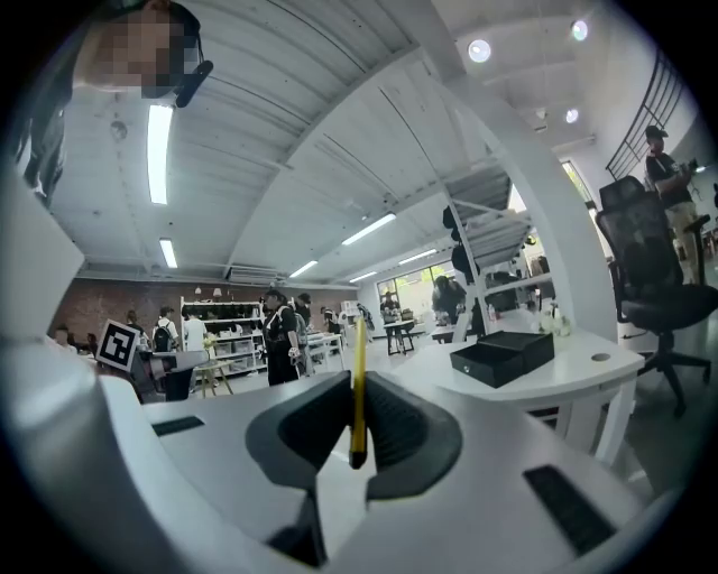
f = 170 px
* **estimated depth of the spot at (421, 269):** 5.04m
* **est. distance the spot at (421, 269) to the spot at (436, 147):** 3.61m
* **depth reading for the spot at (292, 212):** 2.72m
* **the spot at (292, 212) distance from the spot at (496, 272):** 3.33m
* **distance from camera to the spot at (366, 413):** 0.09m
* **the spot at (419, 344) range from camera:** 4.44m
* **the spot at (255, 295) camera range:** 4.40m
